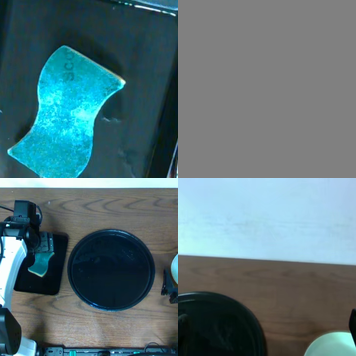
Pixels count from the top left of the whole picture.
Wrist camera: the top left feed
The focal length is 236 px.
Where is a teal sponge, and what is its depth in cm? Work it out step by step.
Pixel: (66, 113)
Edges: (37, 175), (91, 60)
Size in pixels = sqrt((91 - 37)**2 + (175 - 60)**2) = 127 px
Physical size ~ 11.5 cm
Distance from the camera = focal length * physical size / size in pixels = 236 * 11.5 / 127 = 21.4 cm
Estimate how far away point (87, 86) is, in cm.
20.7
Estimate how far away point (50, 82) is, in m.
0.209
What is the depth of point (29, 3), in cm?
22.7
